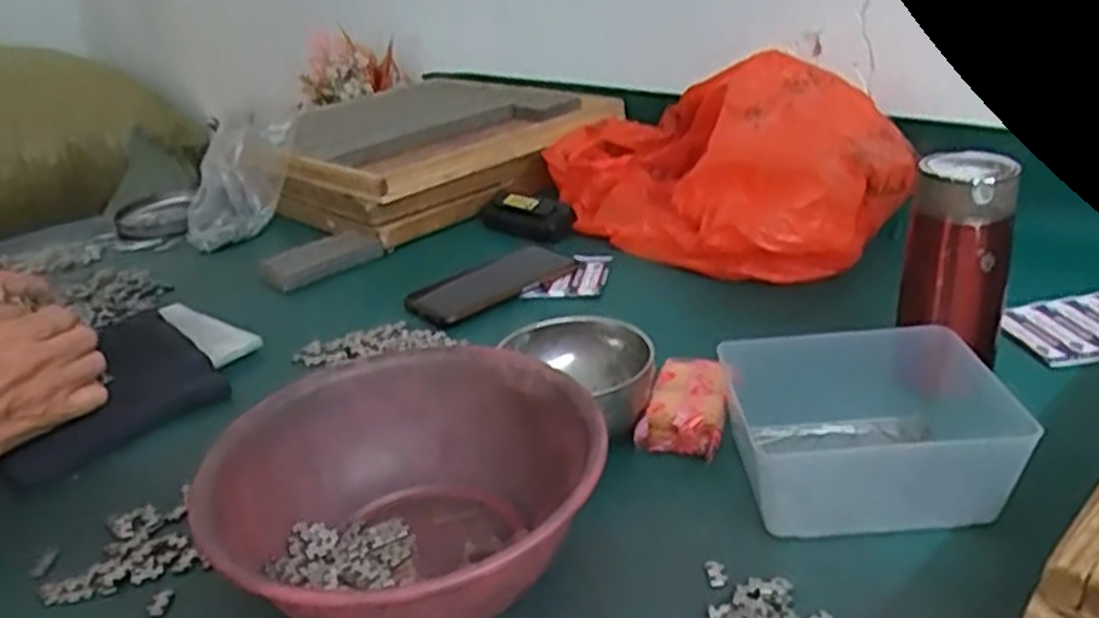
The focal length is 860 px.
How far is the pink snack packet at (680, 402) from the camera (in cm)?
58.5
